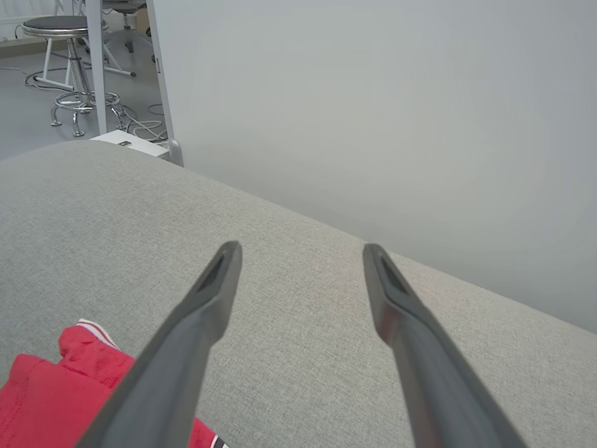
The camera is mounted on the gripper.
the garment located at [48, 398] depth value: 20.4 cm
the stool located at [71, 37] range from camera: 111.9 cm
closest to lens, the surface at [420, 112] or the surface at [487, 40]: the surface at [487, 40]
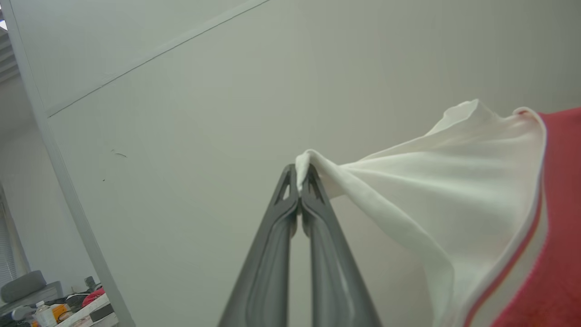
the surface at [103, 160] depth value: 43.9 cm
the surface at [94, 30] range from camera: 47.1 cm
